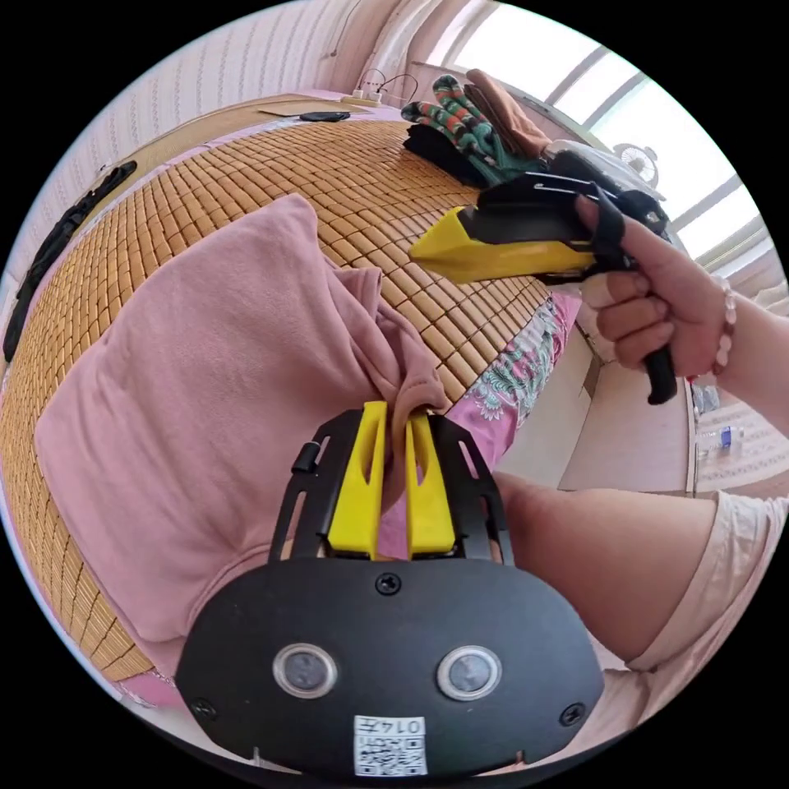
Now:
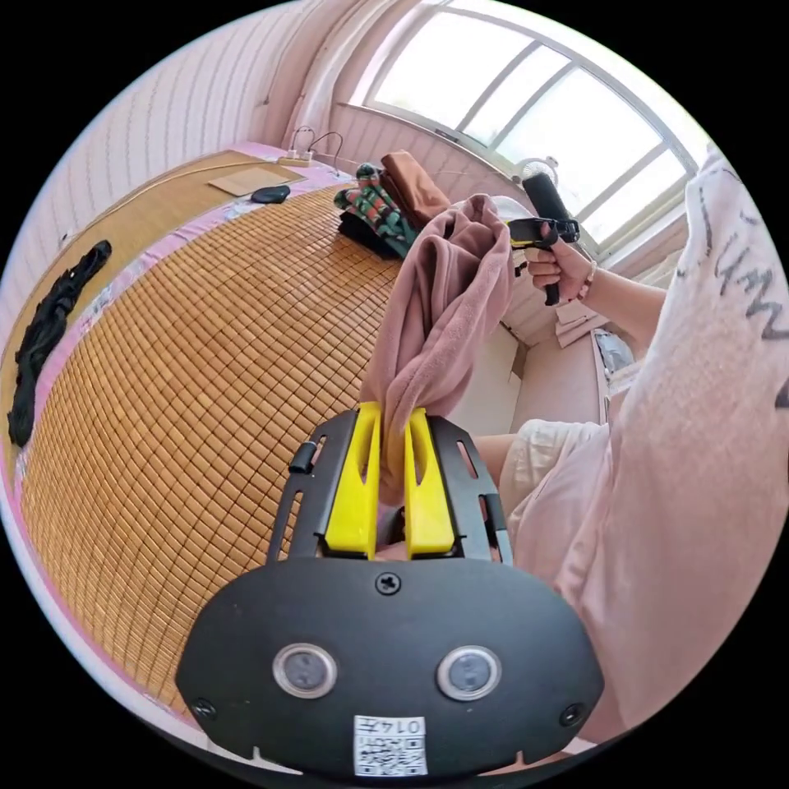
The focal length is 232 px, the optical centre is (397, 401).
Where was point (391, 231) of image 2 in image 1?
[478, 146]
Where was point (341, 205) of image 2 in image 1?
[411, 117]
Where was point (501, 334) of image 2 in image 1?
[577, 341]
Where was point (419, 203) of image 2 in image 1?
[517, 126]
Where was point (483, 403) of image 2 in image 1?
[549, 417]
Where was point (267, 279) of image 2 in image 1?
[287, 171]
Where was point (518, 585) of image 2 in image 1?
on the gripper
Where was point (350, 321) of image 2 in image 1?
[404, 228]
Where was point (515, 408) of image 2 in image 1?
[581, 431]
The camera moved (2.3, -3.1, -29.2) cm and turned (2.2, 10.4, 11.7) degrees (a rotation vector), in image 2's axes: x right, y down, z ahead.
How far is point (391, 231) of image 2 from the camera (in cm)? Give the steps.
Same point in image 1: (478, 146)
Lens distortion: too large to triangulate
Estimated depth ≈ 62.6 cm
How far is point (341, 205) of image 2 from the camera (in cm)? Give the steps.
Same point in image 1: (411, 117)
Lens distortion: too large to triangulate
Estimated depth ≈ 61.6 cm
